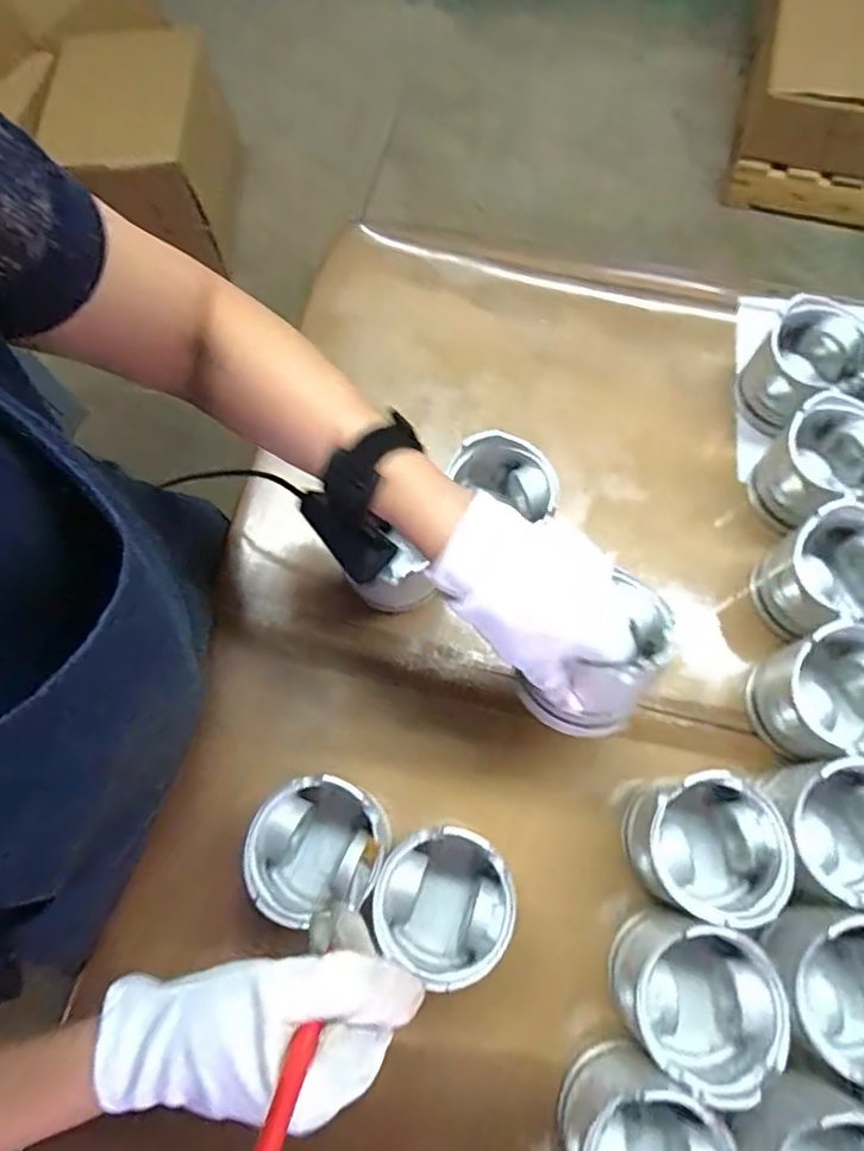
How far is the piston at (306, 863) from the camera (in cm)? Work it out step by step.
Opposite edges: (307, 777), (307, 931)
True size: about 11.1 cm
Apparent size = 931 - 777 = 154 px
Focal length: about 670 px
Depth = focal length * true size / apparent size = 670 * 11.1 / 154 = 48.3 cm
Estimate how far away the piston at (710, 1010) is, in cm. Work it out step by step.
Opposite edges: (714, 926), (715, 1109)
True size: about 12.0 cm
Apparent size = sqrt((715 - 714)^2 + (1109 - 926)^2) = 183 px
Depth = focal length * true size / apparent size = 670 * 12.0 / 183 = 43.9 cm
